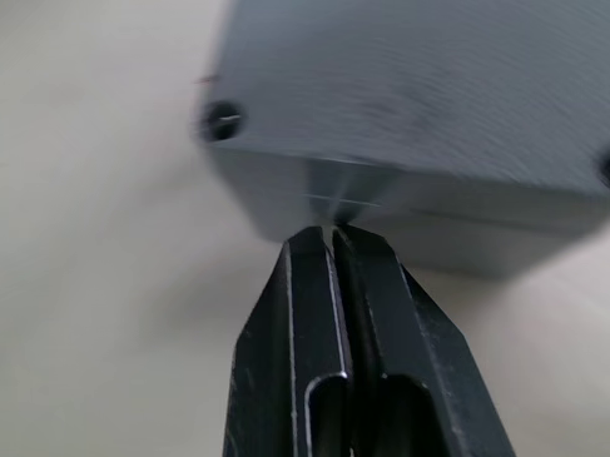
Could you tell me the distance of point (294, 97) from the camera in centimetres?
8.0

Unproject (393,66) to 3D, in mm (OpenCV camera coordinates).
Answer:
(14, -26, 80)

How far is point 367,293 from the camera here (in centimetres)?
7.9

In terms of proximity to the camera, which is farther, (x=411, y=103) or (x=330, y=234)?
(x=330, y=234)

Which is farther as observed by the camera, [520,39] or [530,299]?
[530,299]

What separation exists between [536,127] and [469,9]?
0.079ft

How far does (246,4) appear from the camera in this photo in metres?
0.09

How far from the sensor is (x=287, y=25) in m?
0.09

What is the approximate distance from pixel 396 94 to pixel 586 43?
3.2 centimetres

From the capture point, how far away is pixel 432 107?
0.251ft

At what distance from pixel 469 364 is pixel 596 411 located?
60 millimetres

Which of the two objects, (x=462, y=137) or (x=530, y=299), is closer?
(x=462, y=137)

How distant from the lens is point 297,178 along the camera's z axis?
8.4 centimetres

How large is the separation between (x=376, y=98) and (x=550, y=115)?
0.03 meters

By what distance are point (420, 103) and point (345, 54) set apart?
0.051ft

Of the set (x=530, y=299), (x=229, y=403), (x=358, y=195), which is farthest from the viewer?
(x=530, y=299)

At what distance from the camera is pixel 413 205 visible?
8.6 cm

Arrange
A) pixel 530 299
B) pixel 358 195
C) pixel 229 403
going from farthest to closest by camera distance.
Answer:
pixel 530 299, pixel 358 195, pixel 229 403

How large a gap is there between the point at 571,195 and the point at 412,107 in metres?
0.03

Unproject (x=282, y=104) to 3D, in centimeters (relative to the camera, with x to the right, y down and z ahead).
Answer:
(-0.4, -2.0, 8.0)

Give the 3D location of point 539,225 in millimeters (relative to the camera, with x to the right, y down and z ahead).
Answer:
(41, 0, 88)

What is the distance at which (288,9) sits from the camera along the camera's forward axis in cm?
8.6

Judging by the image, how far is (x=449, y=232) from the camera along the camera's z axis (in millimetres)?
94
